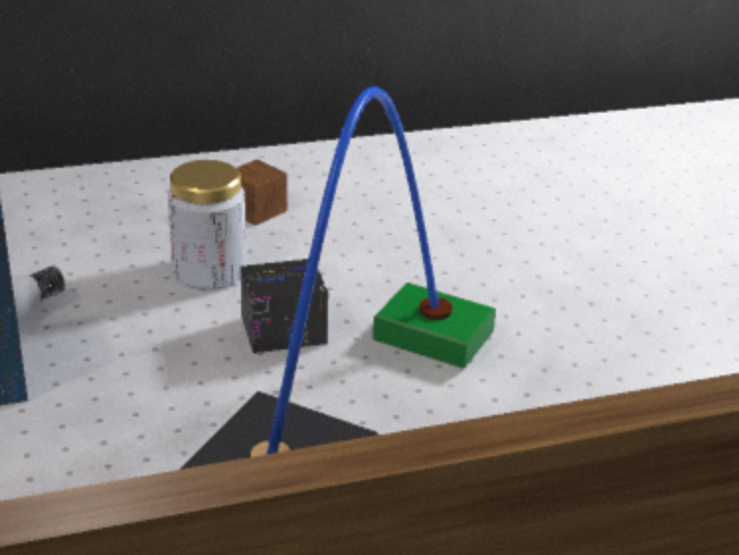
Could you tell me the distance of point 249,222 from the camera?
124.7cm

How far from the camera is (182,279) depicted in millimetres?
1138

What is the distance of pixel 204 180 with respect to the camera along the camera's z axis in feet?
3.611

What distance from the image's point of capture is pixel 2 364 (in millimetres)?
970

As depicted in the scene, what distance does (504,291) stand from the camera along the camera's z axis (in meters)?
1.155

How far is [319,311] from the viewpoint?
105.3 cm

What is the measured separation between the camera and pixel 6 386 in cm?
98.1

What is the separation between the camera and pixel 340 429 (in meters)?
0.878

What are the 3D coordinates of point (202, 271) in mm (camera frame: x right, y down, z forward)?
(-149, -5, 1125)

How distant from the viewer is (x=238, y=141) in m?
1.483
